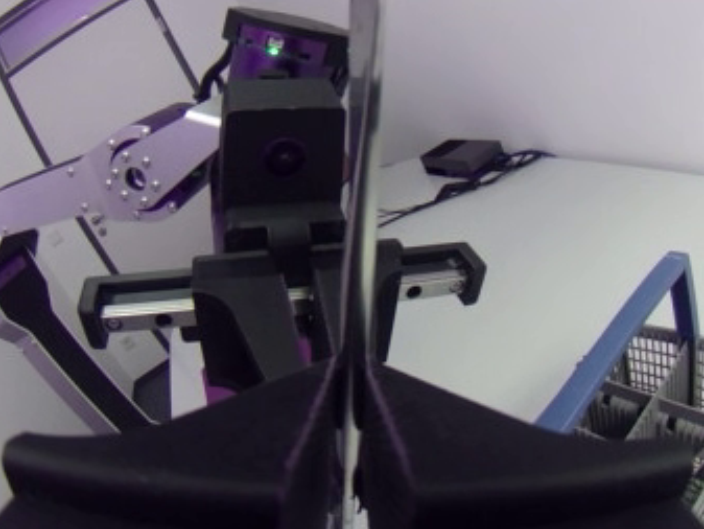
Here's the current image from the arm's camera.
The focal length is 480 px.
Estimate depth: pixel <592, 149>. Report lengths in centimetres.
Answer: The distance from the camera to pixel <592, 149> comes out to 91.1cm.
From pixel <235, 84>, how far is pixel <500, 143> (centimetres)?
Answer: The Euclidean distance from pixel <235, 84> to pixel <500, 143> measures 108.6cm.
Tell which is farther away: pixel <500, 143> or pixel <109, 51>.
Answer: From the camera's viewpoint, the farther of pixel <500, 143> and pixel <109, 51> is pixel <109, 51>.
